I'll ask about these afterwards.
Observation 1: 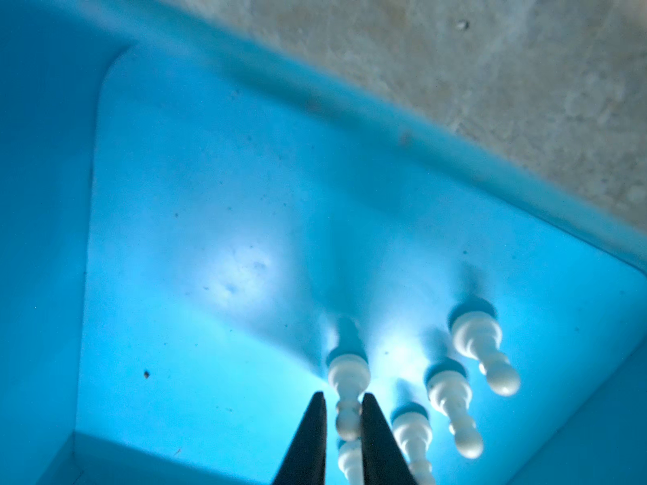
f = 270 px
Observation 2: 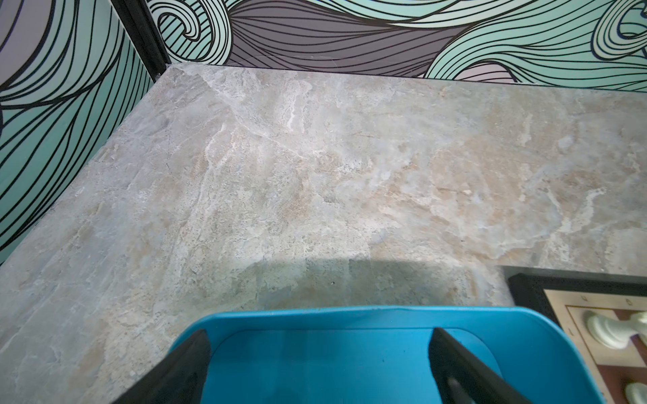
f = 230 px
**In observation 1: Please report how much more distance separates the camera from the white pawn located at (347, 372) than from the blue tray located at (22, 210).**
~2.7 cm.

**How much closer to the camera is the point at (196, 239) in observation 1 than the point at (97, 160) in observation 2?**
14.8 cm.

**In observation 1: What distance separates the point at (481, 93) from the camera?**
~7.0 cm.

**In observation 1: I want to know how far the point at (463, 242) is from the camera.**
~8.1 cm.

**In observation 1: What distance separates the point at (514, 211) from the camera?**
~7.7 cm.

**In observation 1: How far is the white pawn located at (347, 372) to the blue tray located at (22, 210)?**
~9.5 cm.

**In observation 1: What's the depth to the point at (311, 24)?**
~6.9 cm.

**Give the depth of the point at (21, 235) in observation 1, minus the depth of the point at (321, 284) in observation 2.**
-10.5 cm.

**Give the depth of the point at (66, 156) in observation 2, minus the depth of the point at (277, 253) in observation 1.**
17.8 cm.

